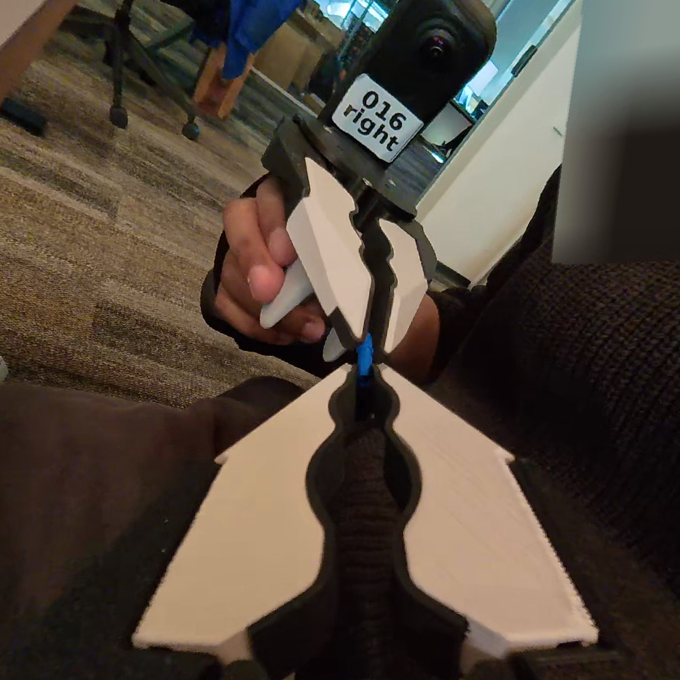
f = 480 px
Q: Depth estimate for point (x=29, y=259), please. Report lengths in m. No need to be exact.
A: ~1.22 m
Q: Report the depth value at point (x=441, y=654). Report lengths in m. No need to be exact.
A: ~0.06 m
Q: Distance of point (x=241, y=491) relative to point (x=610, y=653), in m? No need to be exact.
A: ~0.06 m
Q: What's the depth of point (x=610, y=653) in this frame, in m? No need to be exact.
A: ~0.05 m
